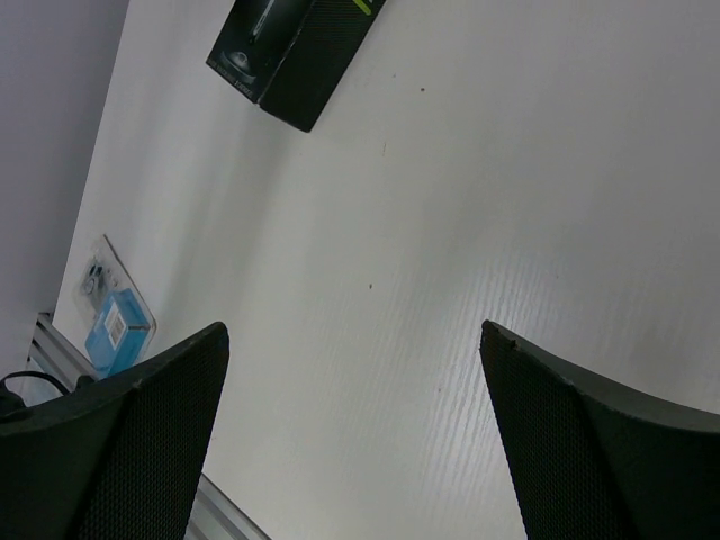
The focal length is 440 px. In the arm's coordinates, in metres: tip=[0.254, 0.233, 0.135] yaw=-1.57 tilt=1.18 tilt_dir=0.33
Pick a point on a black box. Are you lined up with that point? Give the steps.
Black box: pixel (284, 51)
Spot straight below the gripper: (489, 342)
Gap right in the image ≈ -0.110 m
Gap up in the image ≈ 0.203 m
Image right, in the arm's axes = (cos(yaw), sin(yaw)) = (cos(-1.57), sin(-1.57)) = (0.001, -1.000)
Image up, in the arm's axes = (-sin(yaw), cos(yaw)) = (1.000, 0.001)
Move = gap right × image right + gap up × image up = -0.110 × (0.001, -1.000) + 0.203 × (1.000, 0.001) = (0.203, 0.110) m
Target = tip + move = (0.254, 0.233) + (0.203, 0.110) = (0.457, 0.343) m
Distance to move = √(0.203² + 0.110²) = 0.231 m
Lined up (within 0.02 m)? 0.231 ≥ 0.02, so no
